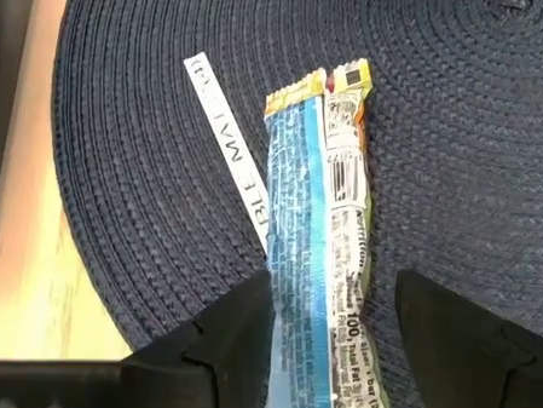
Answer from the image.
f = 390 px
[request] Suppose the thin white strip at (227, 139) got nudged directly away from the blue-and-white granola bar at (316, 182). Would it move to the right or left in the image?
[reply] left
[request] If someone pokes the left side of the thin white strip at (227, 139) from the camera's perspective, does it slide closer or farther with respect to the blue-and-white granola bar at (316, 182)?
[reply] closer
